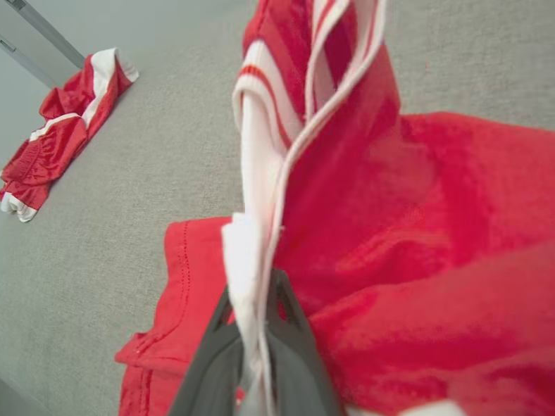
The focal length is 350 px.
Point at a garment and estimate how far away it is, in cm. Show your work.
Location: (77, 104)
Edge pixels: (1, 207), (118, 52)
Size in pixels = sqrt((118 - 1)^2 + (207 - 52)^2) = 194 px
Real size ≈ 26.6 cm
Distance from the camera = focal length * real size / size in pixels = 350 * 26.6 / 194 = 48.0 cm
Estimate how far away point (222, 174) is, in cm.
25.3
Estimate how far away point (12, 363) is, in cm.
35.0
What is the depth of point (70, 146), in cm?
43.6
